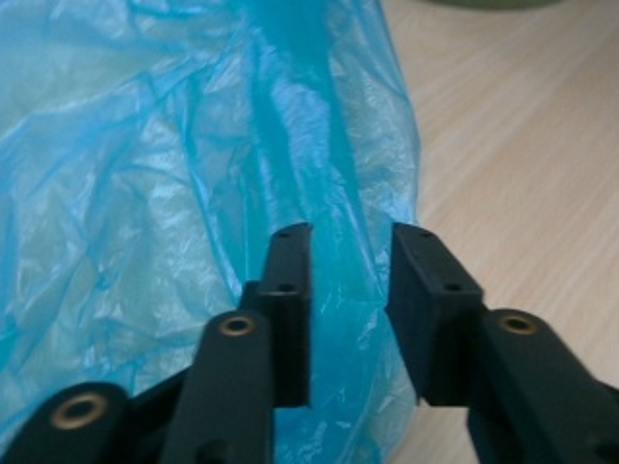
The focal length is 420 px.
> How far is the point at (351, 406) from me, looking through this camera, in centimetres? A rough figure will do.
It's 10 cm away.
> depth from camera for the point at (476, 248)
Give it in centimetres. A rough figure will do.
Its depth is about 15 cm.
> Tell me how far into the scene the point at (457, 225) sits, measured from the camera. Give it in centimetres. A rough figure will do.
Maybe 15 cm.
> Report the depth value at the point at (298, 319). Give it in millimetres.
Somewhere near 74 mm.
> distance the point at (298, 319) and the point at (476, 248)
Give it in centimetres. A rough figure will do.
Roughly 10 cm in a straight line.
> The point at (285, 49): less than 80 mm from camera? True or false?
false
